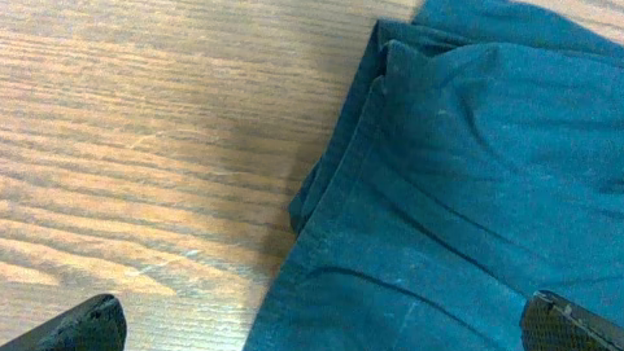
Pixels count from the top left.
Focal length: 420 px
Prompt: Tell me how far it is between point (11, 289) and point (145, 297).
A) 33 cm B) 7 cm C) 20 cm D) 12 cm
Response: B)

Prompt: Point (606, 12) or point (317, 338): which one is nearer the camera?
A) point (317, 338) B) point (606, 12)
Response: A)

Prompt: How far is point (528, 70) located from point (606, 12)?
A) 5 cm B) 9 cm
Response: B)

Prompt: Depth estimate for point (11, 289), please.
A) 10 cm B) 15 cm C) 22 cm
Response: C)

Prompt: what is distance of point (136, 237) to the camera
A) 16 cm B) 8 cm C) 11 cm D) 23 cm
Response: D)

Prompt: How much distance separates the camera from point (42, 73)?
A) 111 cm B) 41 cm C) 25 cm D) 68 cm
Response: C)

